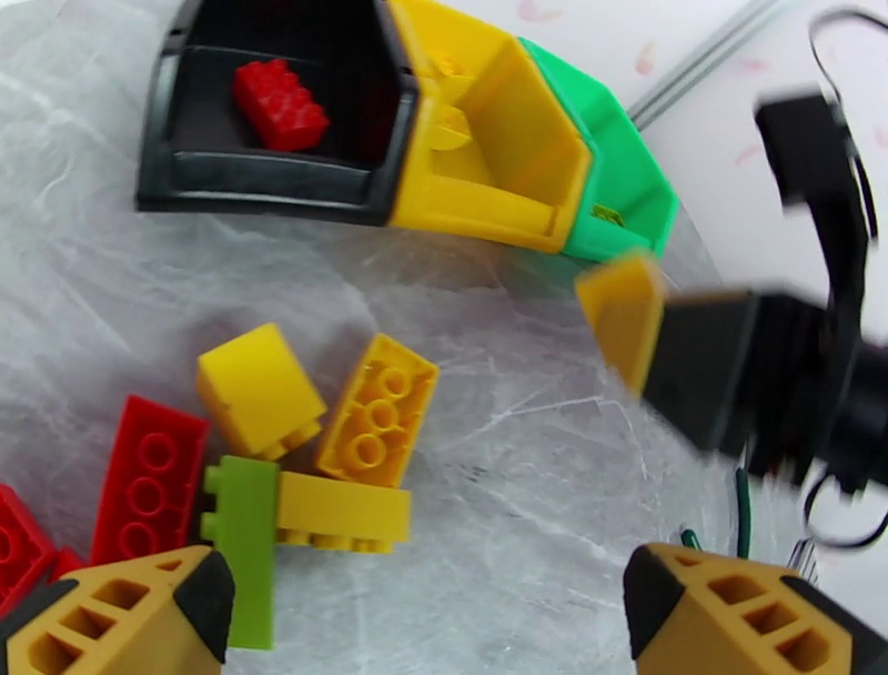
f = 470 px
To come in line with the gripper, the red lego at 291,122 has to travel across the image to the right.
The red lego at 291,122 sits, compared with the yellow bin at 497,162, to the left in the photo.
